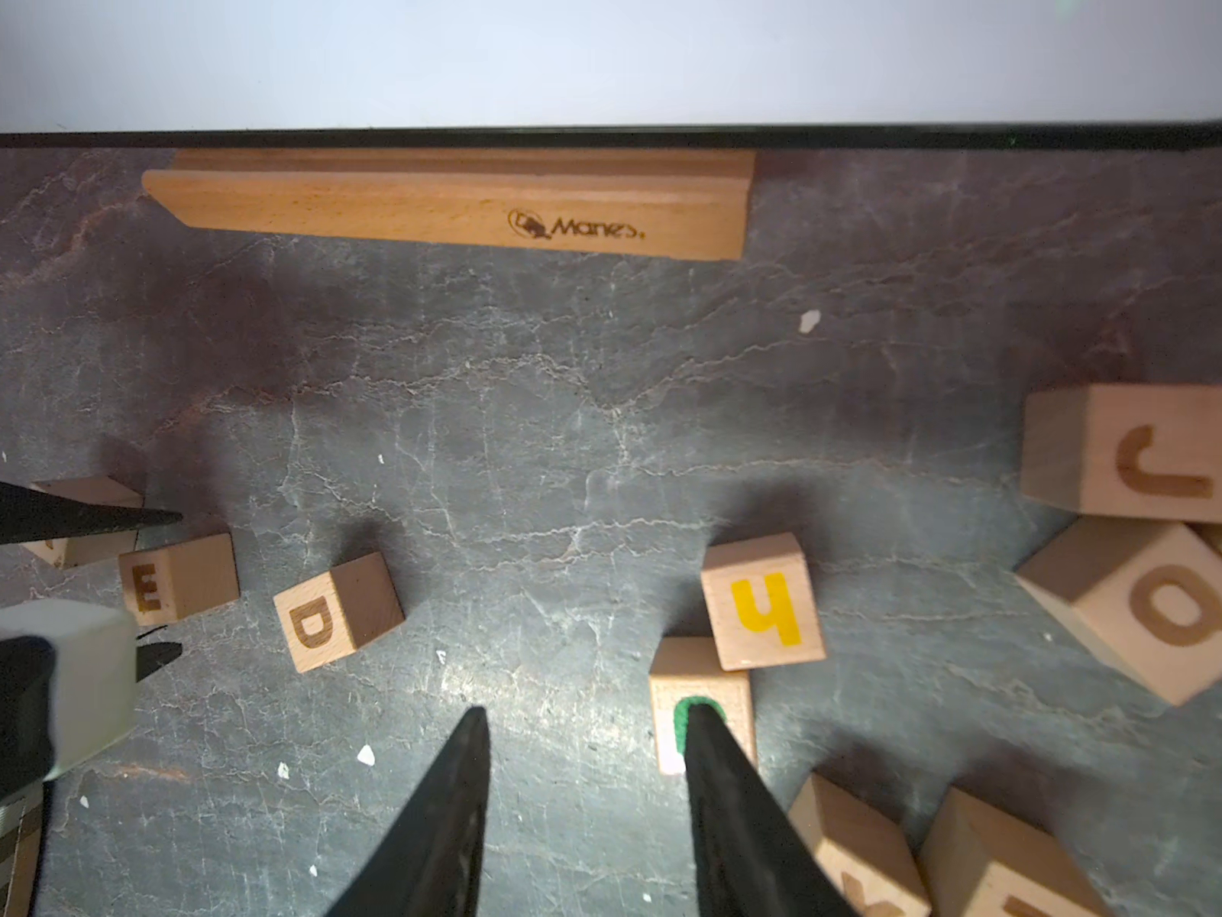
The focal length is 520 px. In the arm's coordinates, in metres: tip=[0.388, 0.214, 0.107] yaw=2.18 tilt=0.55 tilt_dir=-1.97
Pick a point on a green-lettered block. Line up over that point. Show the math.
Green-lettered block: pixel (692, 670)
Where the gripper would land: (668, 600)
Offset right in the image: about 0.012 m
Offset up in the image: about -0.012 m
Image right, in the arm's axes = (cos(yaw), sin(yaw)) = (cos(2.18), sin(2.18)) = (-0.572, 0.820)
Image up, in the arm's axes = (-sin(yaw), cos(yaw)) = (-0.820, -0.572)
Move = offset right * image right + offset up * image up = 0.012 * (-0.572, 0.820) + (-0.012) * (-0.820, -0.572) = (0.003, 0.017) m
Goal = tip + move = (0.388, 0.214) + (0.003, 0.017) = (0.391, 0.231) m
Length of the move = sqrt(0.003^2 + 0.017^2) = 0.017 m
Lined up before moving (within 0.02 m)? 0.017 < 0.02, so yes
